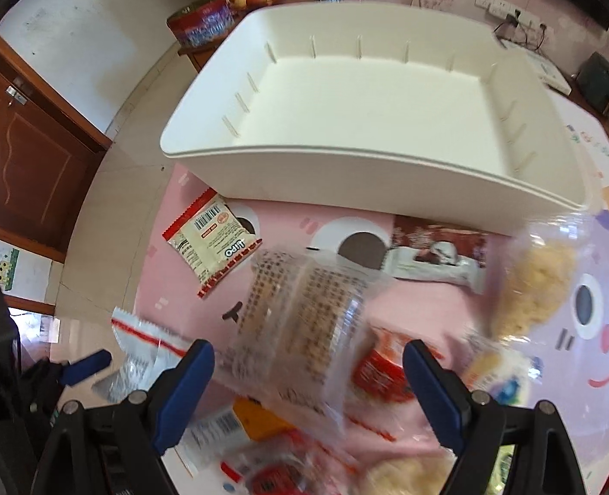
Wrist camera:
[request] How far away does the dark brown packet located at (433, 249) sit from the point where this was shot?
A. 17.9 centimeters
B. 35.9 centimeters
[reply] A
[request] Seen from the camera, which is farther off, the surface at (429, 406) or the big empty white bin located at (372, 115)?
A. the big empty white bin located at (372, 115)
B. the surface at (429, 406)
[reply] A
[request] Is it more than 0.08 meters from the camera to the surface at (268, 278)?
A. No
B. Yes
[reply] B
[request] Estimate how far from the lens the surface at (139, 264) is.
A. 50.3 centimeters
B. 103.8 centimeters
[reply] B
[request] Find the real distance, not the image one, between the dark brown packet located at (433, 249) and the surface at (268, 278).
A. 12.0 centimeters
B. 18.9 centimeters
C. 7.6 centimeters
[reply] A
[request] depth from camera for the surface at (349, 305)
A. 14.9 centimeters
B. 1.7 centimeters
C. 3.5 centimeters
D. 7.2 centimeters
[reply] A
